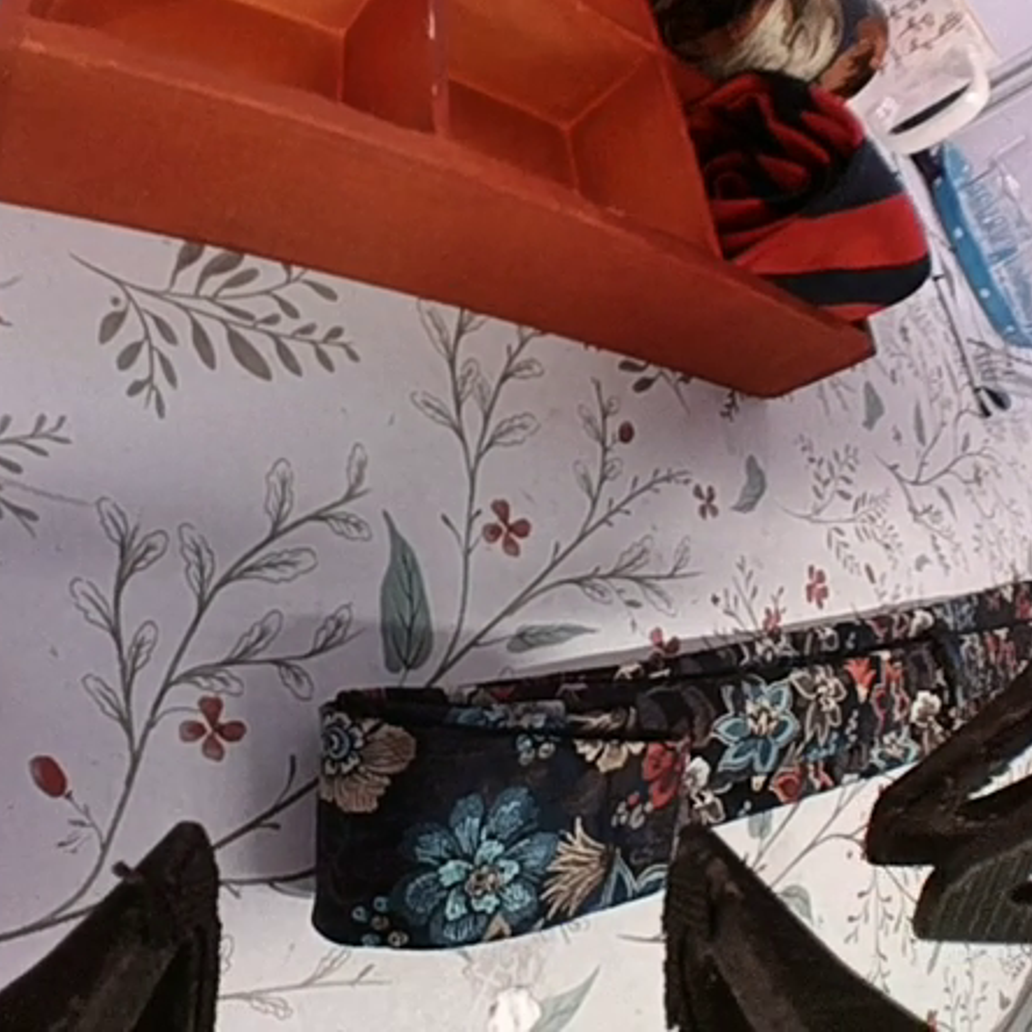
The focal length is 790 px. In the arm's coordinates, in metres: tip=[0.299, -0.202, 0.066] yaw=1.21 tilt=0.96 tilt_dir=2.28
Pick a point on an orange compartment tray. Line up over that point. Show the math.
Orange compartment tray: pixel (426, 108)
Going straight down, the gripper lands at: (306, 832)
Offset right in the image ≈ 0.006 m
Offset up in the image ≈ 0.140 m
Image right, in the arm's axes = (cos(yaw), sin(yaw)) = (cos(1.21), sin(1.21)) = (0.353, 0.936)
Image up, in the arm's axes = (-sin(yaw), cos(yaw)) = (-0.936, 0.353)
Move = offset right × image right + offset up × image up = 0.006 × (0.353, 0.936) + 0.140 × (-0.936, 0.353) = (-0.129, 0.055) m
New position = tip + move = (0.299, -0.202) + (-0.129, 0.055) = (0.170, -0.147) m
Distance to move = √((-0.129)² + 0.055²) = 0.140 m
Lined up already (within 0.02 m)? 0.140 ≥ 0.02, so no
